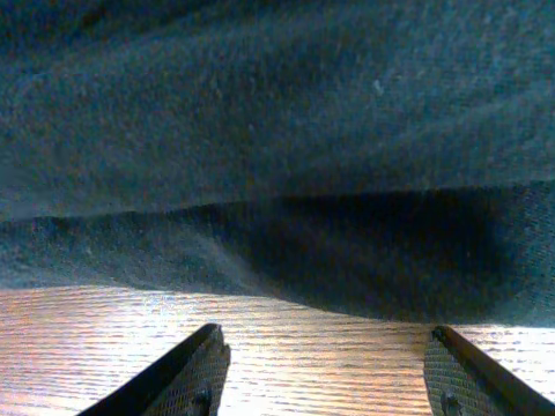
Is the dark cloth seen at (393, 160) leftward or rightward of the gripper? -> Right, that's it.
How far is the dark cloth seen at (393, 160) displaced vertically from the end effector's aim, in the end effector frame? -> Looks like 0.052 m up.
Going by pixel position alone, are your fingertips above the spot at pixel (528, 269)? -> No.
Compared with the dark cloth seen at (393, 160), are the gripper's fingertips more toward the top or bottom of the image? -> The gripper's fingertips are nearer the bottom of the image than the dark cloth seen at (393, 160).
